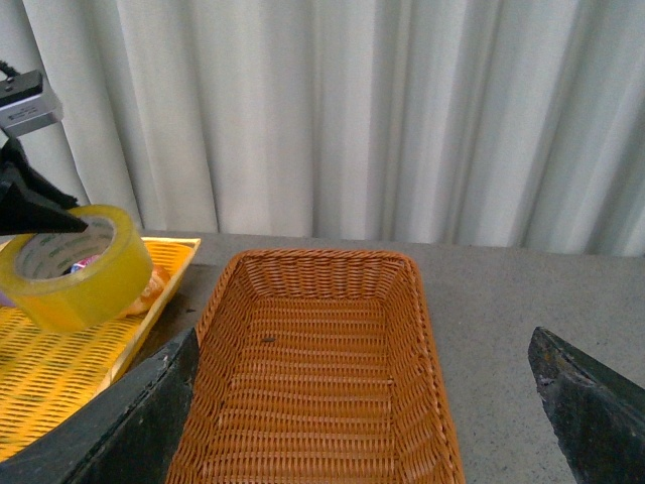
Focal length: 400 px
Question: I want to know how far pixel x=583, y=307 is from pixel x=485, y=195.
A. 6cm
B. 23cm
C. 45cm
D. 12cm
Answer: B

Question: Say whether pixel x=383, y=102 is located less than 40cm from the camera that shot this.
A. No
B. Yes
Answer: A

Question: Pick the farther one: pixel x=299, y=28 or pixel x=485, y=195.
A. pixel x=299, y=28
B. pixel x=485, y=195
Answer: B

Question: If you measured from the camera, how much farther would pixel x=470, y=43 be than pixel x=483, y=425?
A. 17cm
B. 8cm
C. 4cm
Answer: A

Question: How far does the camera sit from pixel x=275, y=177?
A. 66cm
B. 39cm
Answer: A

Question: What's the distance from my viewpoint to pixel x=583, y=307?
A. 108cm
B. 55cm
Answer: B

